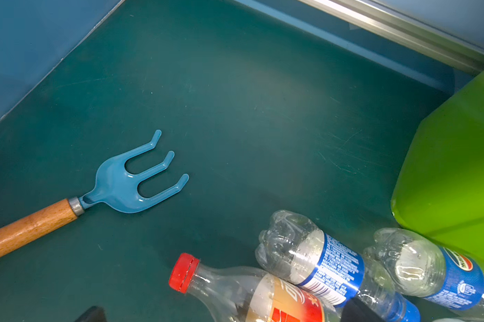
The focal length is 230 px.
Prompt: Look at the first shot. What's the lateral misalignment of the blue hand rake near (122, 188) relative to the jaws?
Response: Should be 10.2 cm to the left.

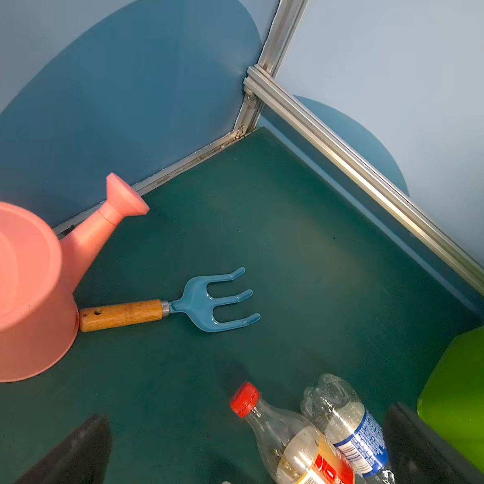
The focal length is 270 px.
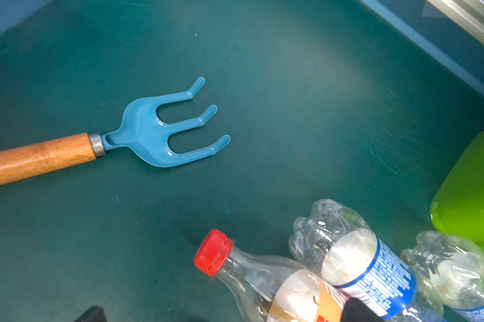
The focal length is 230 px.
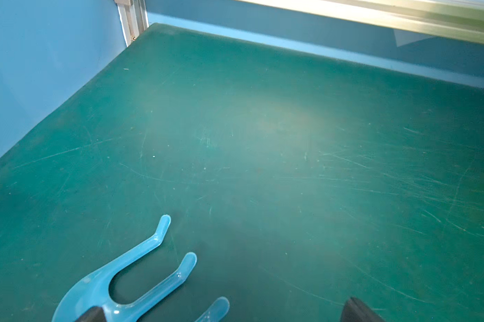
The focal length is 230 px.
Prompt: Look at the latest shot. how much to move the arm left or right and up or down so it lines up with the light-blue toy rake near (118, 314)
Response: That's 5.9 cm to the left and 4.1 cm down.

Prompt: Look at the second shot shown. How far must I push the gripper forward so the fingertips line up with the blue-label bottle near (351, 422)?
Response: About 11.7 cm, forward only.

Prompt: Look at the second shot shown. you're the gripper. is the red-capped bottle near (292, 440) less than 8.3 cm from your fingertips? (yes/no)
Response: No.

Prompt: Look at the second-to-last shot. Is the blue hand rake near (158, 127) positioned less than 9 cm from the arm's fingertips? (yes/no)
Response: No.

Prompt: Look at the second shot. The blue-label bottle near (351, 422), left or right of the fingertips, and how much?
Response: 11.3 cm to the right, more or less.

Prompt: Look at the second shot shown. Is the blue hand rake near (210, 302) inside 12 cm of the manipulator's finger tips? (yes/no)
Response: No.

